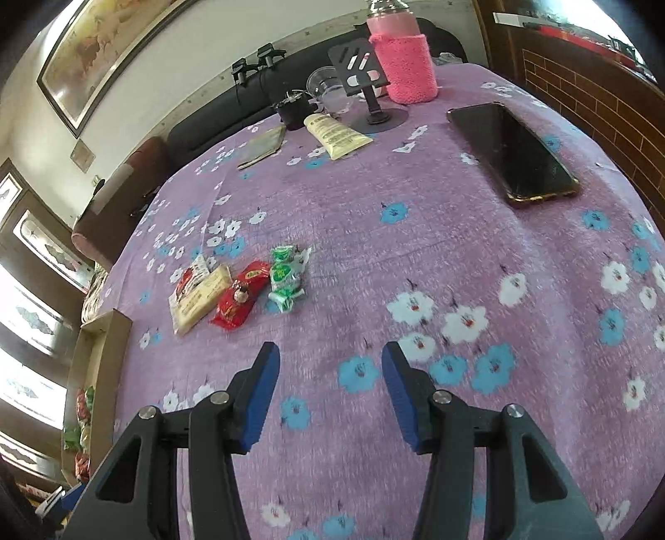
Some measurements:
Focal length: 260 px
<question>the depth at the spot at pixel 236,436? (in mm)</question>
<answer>61 mm</answer>
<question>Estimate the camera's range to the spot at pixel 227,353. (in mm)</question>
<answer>187 mm</answer>
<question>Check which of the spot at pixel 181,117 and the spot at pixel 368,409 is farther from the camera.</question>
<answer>The spot at pixel 181,117</answer>
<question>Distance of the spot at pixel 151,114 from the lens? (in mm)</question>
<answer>1214 mm</answer>
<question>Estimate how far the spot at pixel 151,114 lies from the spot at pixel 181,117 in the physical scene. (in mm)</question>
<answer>274 mm</answer>
